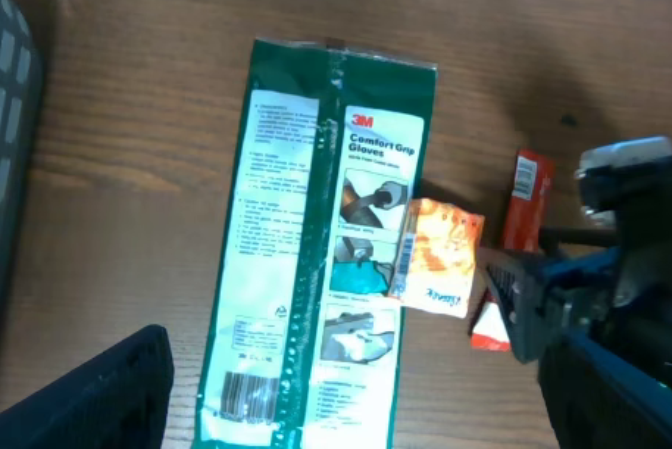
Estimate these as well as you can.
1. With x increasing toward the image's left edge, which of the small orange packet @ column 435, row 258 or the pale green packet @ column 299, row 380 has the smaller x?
the small orange packet
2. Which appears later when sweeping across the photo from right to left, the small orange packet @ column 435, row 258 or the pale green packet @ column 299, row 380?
the pale green packet
